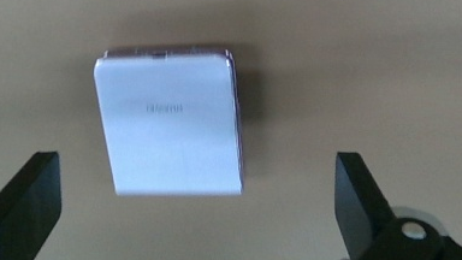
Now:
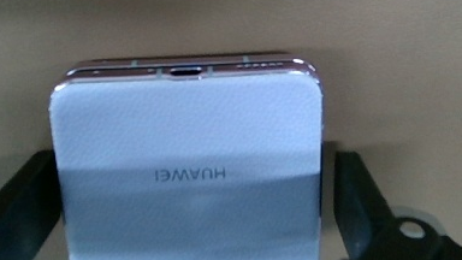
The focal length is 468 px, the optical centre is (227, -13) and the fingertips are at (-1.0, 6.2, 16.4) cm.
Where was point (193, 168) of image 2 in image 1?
[165, 104]
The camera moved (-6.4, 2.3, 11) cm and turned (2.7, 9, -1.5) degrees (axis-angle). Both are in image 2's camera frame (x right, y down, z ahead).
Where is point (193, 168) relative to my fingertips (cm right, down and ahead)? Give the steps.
Same point in image 1: (165, 104)
Lens distortion: small
Corrected for the turn = (165, 104) rotated by (-2.7, -9, 1.5) degrees = (83, 130)
Disparity in x = 83 - 193 = -110 px
Pixels from centre = 83 - 227 = -144 px
Depth = (focal length * move right - pixels from centre * move ahead) / disparity = (468 * (-6.4) - (-144) * 11) / (-110) = (-2995.2 - (-1584)) / (-110) = -1411.2 / (-110) = 12.8 cm
Right of the camera = (x - centre x) * depth / focal length = (193 - 227) * 12.8 / 468 = -0.9 cm
Down from the camera = (y - centre y) * depth / focal length = (168 - (-13)) * 12.8 / 468 = 5.0 cm
From the fingertips = (right, down, depth) - fingertips = (-0.9, 5.0, 12.8) - (-1.0, 6.2, 16.4) = (0.1, -1.2, -3.6) cm
Is that point where the fingertips would close? maybe
